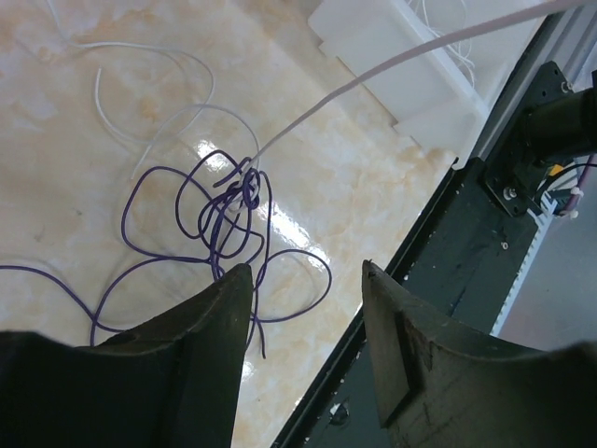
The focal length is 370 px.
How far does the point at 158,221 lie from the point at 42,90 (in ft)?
0.311

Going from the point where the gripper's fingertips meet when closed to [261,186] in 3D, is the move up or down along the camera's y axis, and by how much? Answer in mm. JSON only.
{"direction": "up", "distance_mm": 46}

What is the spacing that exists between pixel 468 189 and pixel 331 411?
23.6 centimetres

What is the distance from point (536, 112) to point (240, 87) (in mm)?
310

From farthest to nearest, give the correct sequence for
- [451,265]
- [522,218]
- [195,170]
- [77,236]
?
[522,218], [451,265], [195,170], [77,236]

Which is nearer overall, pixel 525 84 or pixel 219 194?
pixel 219 194

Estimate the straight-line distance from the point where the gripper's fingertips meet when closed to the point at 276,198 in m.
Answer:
0.121

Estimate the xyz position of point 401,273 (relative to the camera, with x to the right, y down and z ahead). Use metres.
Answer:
(0.084, 0.041, 0.310)

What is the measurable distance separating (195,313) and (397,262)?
243 millimetres

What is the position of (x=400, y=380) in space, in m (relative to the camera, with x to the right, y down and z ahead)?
(0.023, 0.037, 0.085)

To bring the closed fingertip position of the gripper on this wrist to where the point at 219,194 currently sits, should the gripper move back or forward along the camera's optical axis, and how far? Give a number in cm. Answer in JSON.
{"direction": "forward", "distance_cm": 9.4}

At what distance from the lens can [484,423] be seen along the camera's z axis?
0.052 metres

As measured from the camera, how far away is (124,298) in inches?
8.42

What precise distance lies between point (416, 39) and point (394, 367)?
0.213 meters

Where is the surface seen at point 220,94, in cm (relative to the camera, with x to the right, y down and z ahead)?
(-5.6, -8.8, 24.7)

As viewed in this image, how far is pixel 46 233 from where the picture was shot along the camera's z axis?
198mm

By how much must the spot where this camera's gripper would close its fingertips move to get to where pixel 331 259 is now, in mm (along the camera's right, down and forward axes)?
(21, 7, 131)

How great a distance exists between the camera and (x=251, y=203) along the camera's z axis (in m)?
0.253

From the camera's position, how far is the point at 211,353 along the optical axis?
0.288 ft

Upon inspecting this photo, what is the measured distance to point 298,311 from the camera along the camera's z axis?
0.871 ft

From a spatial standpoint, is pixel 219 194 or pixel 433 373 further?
pixel 219 194

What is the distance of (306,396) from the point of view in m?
0.265

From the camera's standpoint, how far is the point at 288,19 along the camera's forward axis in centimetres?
27.4

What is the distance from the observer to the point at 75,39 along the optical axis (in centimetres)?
20.9

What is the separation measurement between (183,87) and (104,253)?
0.115m

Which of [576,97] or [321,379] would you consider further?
[576,97]

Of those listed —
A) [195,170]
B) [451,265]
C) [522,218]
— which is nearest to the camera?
[195,170]
